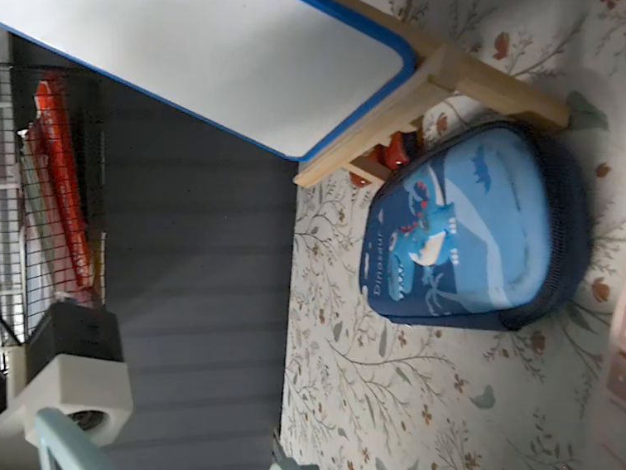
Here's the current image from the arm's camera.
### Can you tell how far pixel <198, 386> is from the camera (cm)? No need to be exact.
That's 80 cm.

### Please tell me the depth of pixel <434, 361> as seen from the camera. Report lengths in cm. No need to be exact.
Roughly 44 cm.

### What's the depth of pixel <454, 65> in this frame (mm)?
That's 265 mm.

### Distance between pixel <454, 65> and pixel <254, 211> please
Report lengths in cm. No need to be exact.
The distance is about 52 cm.

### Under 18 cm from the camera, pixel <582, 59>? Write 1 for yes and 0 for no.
0

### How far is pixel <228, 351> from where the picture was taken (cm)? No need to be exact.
Roughly 80 cm from the viewpoint.

